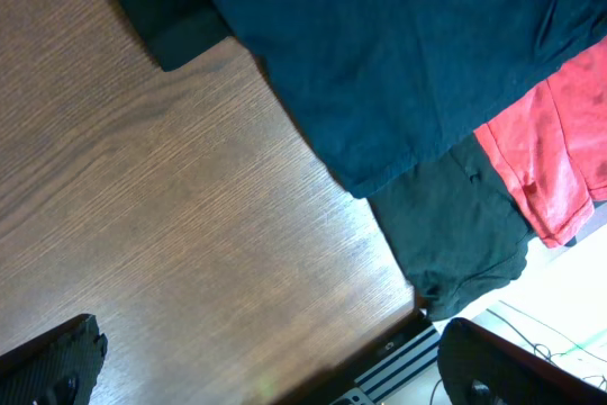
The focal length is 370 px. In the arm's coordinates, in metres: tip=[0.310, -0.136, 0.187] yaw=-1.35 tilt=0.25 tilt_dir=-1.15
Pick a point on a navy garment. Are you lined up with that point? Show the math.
Navy garment: at (397, 72)
Spot straight below the gripper: (207, 152)
Offset right in the picture ≈ 0.135 m
Offset up in the picture ≈ 0.057 m
Picture right, in the arm's axes = (cos(yaw), sin(yaw)) = (cos(-1.35), sin(-1.35)) = (0.219, -0.976)
Picture up, in the arm's axes = (-sin(yaw), cos(yaw)) = (0.976, 0.219)
Move = offset right × picture right + offset up × picture up = 0.135 × (0.219, -0.976) + 0.057 × (0.976, 0.219) = (0.085, -0.119) m
Goal = tip + move = (0.310, -0.136) + (0.085, -0.119) = (0.395, -0.255) m
Length of the move = √(0.085² + (-0.119)²) = 0.146 m
Lined up (within 0.02 m)? 0.146 ≥ 0.02, so no
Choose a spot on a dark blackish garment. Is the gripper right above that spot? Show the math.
Dark blackish garment: at (456, 230)
Spot straight below the gripper: (207, 152)
Offset right in the picture ≈ 0.224 m
Offset up in the picture ≈ -0.084 m
Picture right, in the arm's axes = (cos(yaw), sin(yaw)) = (cos(-1.35), sin(-1.35)) = (0.219, -0.976)
Picture up, in the arm's axes = (-sin(yaw), cos(yaw)) = (0.976, 0.219)
Move = offset right × picture right + offset up × picture up = 0.224 × (0.219, -0.976) + (-0.084) × (0.976, 0.219) = (-0.033, -0.237) m
Goal = tip + move = (0.310, -0.136) + (-0.033, -0.237) = (0.277, -0.373) m
Length of the move = √((-0.033)² + (-0.237)²) = 0.239 m
Lined up (within 0.02 m)? 0.239 ≥ 0.02, so no
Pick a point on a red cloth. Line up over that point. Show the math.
Red cloth: at (556, 141)
Spot straight below the gripper: (207, 152)
Offset right in the picture ≈ 0.299 m
Offset up in the picture ≈ -0.001 m
Picture right, in the arm's axes = (cos(yaw), sin(yaw)) = (cos(-1.35), sin(-1.35)) = (0.219, -0.976)
Picture up, in the arm's axes = (-sin(yaw), cos(yaw)) = (0.976, 0.219)
Move = offset right × picture right + offset up × picture up = 0.299 × (0.219, -0.976) + (-0.001) × (0.976, 0.219) = (0.065, -0.292) m
Goal = tip + move = (0.310, -0.136) + (0.065, -0.292) = (0.375, -0.428) m
Length of the move = √(0.065² + (-0.292)²) = 0.299 m
Lined up before moving (within 0.02 m)? 0.299 ≥ 0.02, so no
